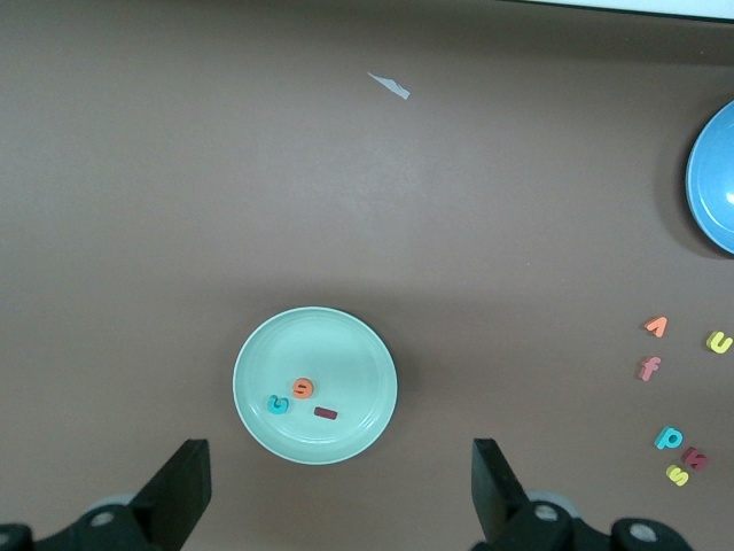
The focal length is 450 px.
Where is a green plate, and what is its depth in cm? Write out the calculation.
Pixel: (325, 347)
Edge pixels: (233, 385), (396, 385)
Size in the image = 396 - 233 = 163 px
Actual size ~ 19.6 cm
Depth = focal length * actual size / size in the image = 450 * 19.6 / 163 = 54.1 cm
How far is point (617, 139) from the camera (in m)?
0.52
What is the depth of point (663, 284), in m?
0.55
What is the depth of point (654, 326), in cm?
54.5
